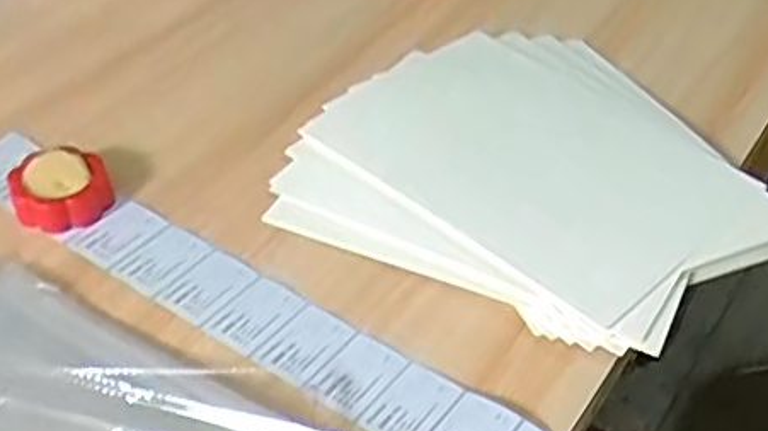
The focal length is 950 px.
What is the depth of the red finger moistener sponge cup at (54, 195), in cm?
66.6
